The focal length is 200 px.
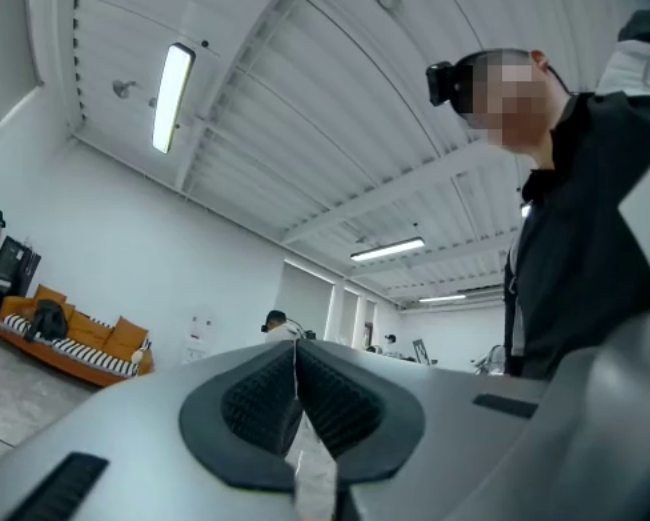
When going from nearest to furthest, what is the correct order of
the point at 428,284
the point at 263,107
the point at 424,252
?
1. the point at 263,107
2. the point at 424,252
3. the point at 428,284

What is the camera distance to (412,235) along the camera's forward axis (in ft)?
10.06

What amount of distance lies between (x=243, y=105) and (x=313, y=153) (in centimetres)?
83.7

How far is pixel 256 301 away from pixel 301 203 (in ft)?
5.74

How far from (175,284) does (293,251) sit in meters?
2.12

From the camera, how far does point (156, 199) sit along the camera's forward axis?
2.20 m

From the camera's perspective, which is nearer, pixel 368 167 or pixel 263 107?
pixel 263 107

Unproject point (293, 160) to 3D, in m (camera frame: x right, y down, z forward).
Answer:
(-0.322, -1.091, 2.012)

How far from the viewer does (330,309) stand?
4484mm

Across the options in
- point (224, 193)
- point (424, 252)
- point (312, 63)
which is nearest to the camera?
point (312, 63)

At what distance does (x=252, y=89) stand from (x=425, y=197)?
2.17m

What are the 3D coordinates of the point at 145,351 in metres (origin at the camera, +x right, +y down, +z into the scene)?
(-2.056, 1.124, 1.712)

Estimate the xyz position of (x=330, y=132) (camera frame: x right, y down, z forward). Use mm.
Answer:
(83, -1179, 1660)

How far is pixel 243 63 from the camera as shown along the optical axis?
106.0 cm

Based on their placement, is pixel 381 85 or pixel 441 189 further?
pixel 441 189

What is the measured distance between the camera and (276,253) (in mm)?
3620

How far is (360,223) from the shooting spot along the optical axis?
9.727 ft

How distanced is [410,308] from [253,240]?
5226 millimetres

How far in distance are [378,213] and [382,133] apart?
1.22 meters

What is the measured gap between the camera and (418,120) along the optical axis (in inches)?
55.91

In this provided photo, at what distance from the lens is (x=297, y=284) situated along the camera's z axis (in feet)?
12.83

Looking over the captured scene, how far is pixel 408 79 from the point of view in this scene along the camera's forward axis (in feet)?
3.67

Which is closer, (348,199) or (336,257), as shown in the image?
(348,199)
